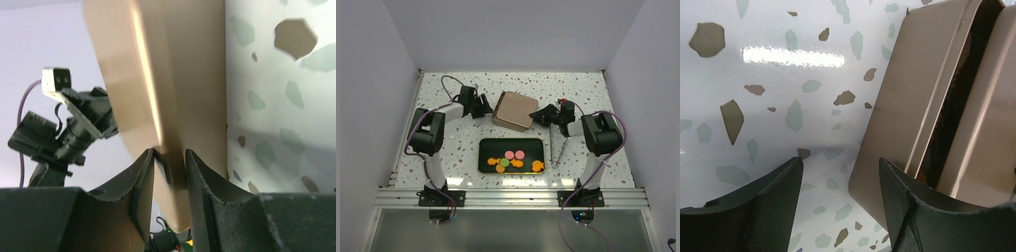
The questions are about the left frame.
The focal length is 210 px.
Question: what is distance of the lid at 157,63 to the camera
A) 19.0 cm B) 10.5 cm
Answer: B) 10.5 cm

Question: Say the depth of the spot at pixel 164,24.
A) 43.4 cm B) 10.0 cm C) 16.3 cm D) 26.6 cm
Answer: B) 10.0 cm

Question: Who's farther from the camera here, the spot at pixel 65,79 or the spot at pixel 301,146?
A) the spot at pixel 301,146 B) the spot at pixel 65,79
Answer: B) the spot at pixel 65,79

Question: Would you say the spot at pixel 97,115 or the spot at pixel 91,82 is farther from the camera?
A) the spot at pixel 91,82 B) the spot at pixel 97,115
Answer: A) the spot at pixel 91,82

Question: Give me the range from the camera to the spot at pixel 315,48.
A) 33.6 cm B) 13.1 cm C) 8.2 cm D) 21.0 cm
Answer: C) 8.2 cm

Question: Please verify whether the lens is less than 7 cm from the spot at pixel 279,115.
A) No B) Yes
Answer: A) No

